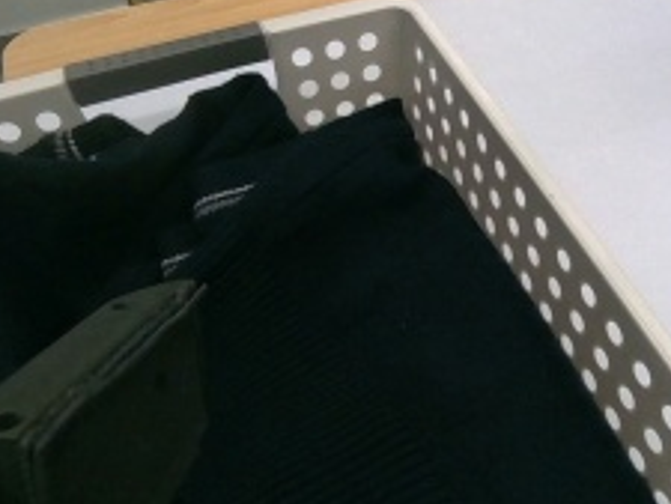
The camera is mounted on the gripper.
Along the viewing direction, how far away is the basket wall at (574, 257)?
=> About 7.7 in.
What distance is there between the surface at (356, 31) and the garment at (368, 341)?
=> About 5.3 in.
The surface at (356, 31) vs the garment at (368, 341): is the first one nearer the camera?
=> No.
